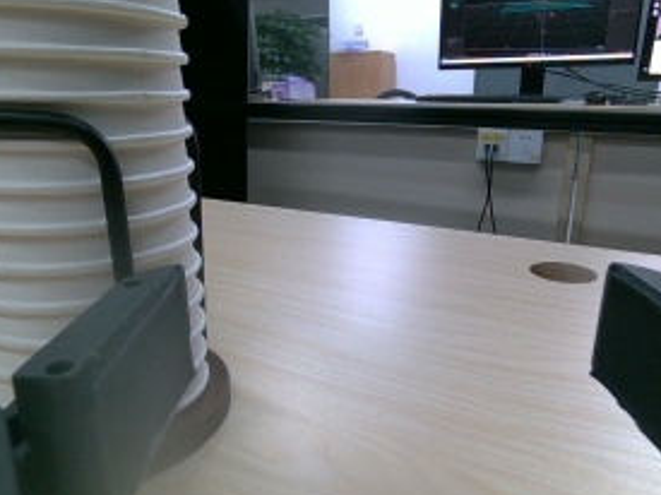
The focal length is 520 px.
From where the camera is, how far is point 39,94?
0.517 ft

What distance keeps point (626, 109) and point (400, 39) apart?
3.785 m

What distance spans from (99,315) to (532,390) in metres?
0.217

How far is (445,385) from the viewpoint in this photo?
0.251m

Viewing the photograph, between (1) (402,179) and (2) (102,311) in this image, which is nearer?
(2) (102,311)

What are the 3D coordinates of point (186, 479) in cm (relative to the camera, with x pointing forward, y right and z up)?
(19.2, -5.3, -8.5)

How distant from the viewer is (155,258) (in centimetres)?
19.2

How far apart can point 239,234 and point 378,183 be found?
1169mm

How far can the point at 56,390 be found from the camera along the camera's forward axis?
6.5 centimetres

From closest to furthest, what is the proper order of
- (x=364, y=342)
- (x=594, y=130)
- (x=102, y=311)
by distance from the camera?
1. (x=102, y=311)
2. (x=364, y=342)
3. (x=594, y=130)

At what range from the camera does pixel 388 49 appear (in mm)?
4722

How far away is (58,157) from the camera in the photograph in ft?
0.541

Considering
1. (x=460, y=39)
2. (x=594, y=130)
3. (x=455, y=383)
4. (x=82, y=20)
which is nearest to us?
(x=82, y=20)

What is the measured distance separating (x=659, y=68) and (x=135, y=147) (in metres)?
1.677

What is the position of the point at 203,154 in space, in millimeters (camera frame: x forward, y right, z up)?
(1333, -319, 233)

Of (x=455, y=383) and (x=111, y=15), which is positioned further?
(x=455, y=383)

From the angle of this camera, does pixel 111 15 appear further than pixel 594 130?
No

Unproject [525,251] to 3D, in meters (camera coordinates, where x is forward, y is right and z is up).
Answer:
(0.459, 0.174, -0.003)

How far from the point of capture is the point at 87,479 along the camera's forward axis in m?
0.068

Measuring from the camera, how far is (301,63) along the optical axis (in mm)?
4815

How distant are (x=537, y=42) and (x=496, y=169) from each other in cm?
49.7

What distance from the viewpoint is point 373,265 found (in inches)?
16.87

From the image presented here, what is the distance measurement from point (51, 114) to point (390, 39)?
4.932 m
